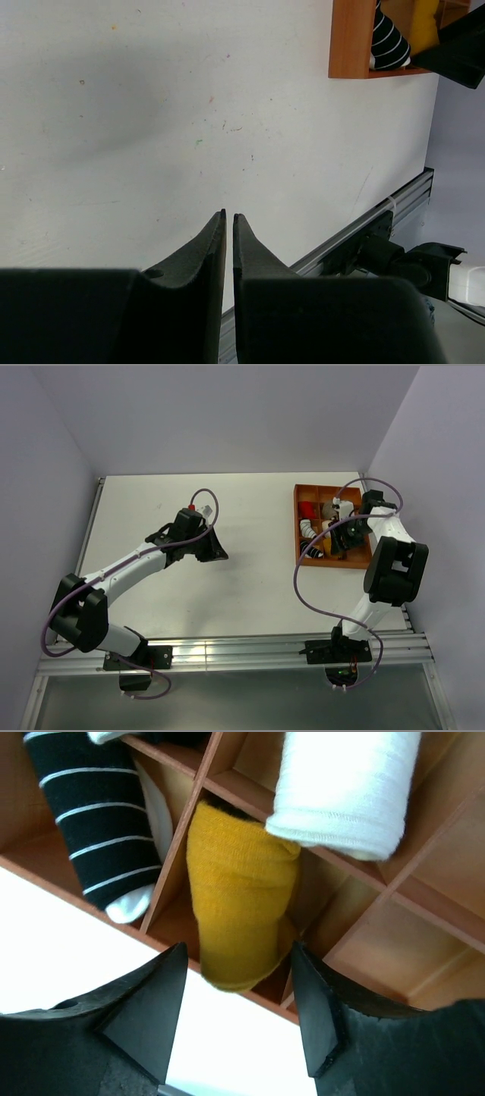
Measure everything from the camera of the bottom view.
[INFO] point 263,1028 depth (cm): 25.0
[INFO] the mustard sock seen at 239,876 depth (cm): 12.2
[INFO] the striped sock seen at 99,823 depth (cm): 13.8
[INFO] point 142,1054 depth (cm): 8.8
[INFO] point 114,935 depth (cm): 22.8
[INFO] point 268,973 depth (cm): 15.2
